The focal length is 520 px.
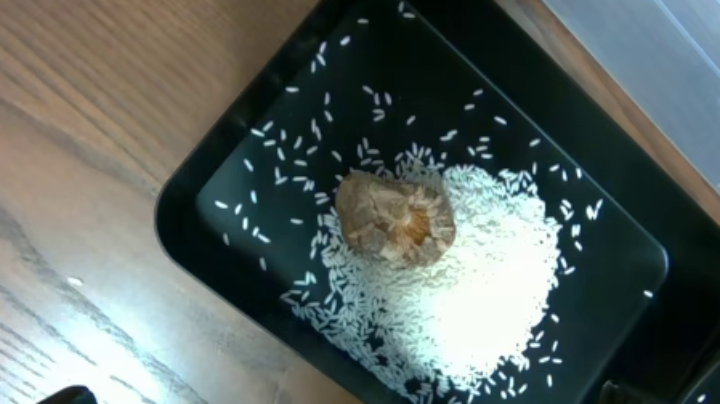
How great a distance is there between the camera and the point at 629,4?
10.43 inches

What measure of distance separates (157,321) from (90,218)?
0.194 ft

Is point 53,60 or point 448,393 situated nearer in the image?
point 53,60

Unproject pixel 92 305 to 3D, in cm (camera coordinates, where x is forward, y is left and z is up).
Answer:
(24.5, 12.9, -5.0)

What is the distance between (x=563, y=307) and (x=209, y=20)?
25.1 centimetres

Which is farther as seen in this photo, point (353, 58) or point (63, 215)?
point (353, 58)

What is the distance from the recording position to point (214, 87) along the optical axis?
0.261 meters

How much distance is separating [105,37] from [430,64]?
0.164 metres

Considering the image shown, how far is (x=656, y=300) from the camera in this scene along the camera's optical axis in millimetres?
320

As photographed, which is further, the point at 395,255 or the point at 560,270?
the point at 560,270

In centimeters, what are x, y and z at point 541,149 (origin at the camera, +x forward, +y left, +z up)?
(30.1, -10.3, 2.9)

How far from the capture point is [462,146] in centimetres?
28.9

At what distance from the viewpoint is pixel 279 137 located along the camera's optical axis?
264mm

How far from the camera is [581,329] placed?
12.14 inches

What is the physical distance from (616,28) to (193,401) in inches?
11.63

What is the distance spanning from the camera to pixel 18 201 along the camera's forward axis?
238 mm

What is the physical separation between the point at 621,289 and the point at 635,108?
0.111m

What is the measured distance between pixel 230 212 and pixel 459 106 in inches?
5.33

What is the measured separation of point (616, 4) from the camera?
0.889 ft

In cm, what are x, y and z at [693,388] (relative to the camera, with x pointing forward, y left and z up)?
(31.8, -20.5, -11.5)

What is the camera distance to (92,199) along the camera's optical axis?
0.246 meters
